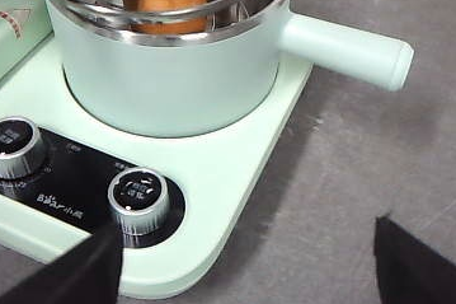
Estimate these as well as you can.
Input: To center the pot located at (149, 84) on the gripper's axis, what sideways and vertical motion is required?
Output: 2.3 inches to the left / 1.7 inches down
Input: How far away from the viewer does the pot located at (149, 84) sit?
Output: About 13.4 inches
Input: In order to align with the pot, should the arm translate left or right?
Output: Left
